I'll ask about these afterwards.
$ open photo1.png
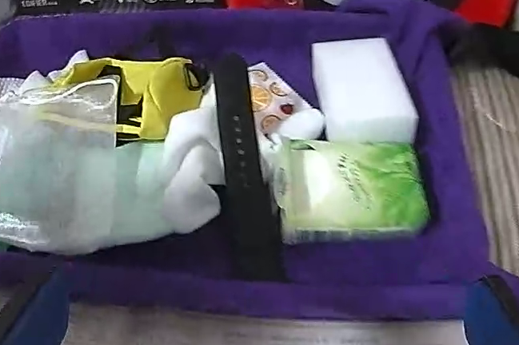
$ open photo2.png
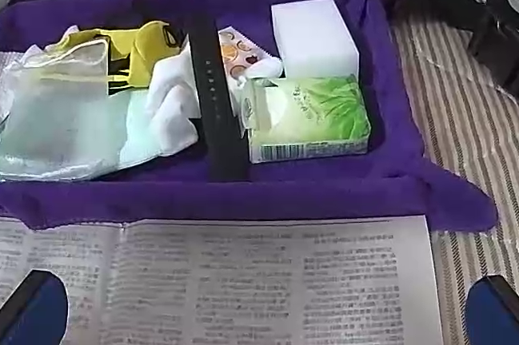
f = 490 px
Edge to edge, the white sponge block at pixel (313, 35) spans 5 cm.
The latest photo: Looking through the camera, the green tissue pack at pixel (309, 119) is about 30 cm away.
